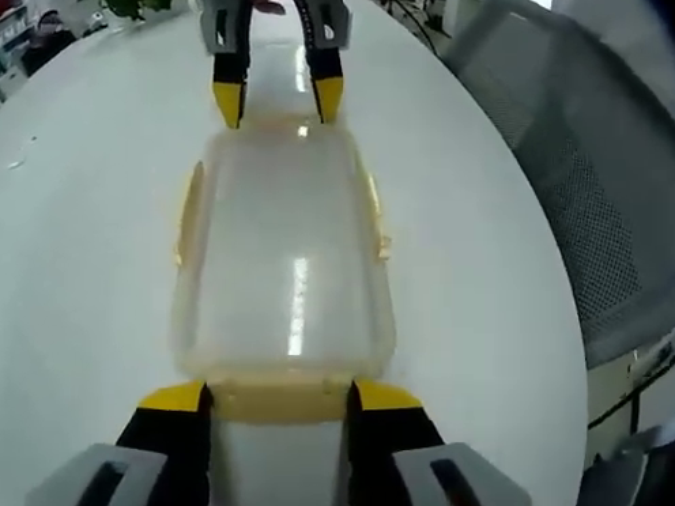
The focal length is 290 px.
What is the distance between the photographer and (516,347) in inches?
5.68

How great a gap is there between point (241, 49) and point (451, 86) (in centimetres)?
26.2

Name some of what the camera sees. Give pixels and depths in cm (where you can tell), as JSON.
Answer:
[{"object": "clear plastic container", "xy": [279, 261]}, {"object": "white table", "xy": [41, 261]}, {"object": "yellow latch", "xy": [279, 401], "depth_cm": 10.8}, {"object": "grey mesh chair", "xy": [585, 165]}]

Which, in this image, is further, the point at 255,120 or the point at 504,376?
the point at 255,120

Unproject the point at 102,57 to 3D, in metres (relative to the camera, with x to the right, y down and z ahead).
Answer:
(-0.486, -0.434, 0.355)

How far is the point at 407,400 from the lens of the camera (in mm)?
93

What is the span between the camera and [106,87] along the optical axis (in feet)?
0.874

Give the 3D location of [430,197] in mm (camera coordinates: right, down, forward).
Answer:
(66, -38, 192)

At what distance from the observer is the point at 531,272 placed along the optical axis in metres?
0.171

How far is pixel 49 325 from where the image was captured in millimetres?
113

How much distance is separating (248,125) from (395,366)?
206 mm

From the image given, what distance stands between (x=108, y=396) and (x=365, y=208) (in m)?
0.189

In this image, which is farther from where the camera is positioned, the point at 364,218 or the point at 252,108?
the point at 252,108

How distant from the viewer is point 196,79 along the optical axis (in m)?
0.261

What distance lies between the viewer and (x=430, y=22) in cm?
256.2

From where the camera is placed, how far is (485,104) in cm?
32.7

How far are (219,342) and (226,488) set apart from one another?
77 mm

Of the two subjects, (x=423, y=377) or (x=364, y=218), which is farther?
(x=364, y=218)
